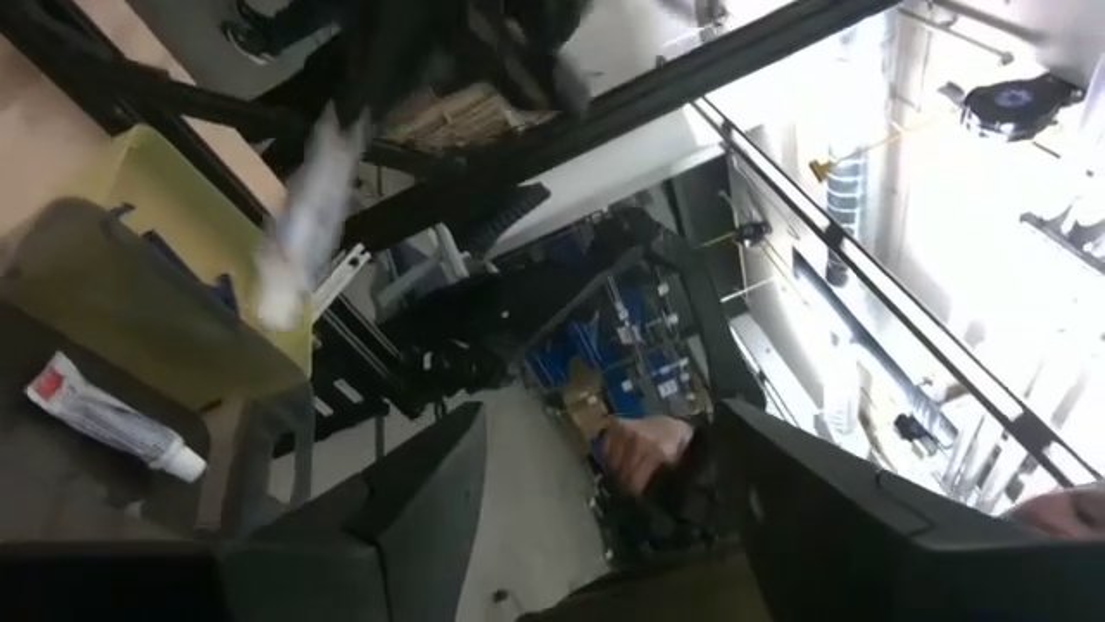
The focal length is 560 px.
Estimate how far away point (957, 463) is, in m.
3.072
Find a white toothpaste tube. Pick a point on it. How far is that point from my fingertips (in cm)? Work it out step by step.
Where the fingertips would meet: pixel (608, 414), depth ≈ 11.0 cm
White toothpaste tube: pixel (97, 415), depth ≈ 31.1 cm
Ahead = object depth - fingertip depth = 31.1 - 11.0 = 20.1 cm
Right of the fingertips ≈ -26.8 cm
Down from the fingertips ≈ 3.7 cm
Total distance = sqrt(ahead^2 + right^2 + down^2) = sqrt(20.1^2 + (-26.8)^2 + 3.7^2) = 33.7 cm
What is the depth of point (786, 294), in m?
4.221
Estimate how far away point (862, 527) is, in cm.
6.4
